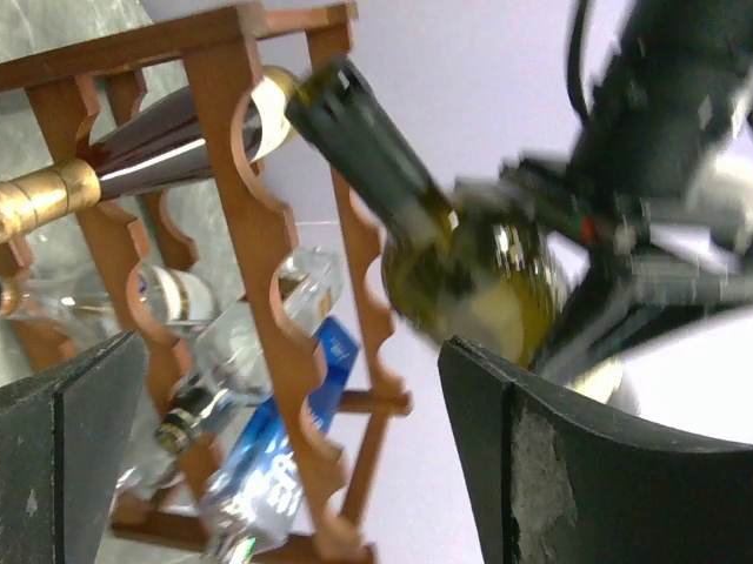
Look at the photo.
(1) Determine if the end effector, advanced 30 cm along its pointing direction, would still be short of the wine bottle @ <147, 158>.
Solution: No
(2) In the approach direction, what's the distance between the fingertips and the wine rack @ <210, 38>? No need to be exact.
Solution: 17 cm
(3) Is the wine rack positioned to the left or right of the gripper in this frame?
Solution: Left
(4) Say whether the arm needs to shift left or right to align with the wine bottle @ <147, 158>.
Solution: Left
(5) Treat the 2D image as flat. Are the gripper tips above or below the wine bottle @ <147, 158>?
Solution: Below
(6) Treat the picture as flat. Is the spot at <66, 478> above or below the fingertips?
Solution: Below
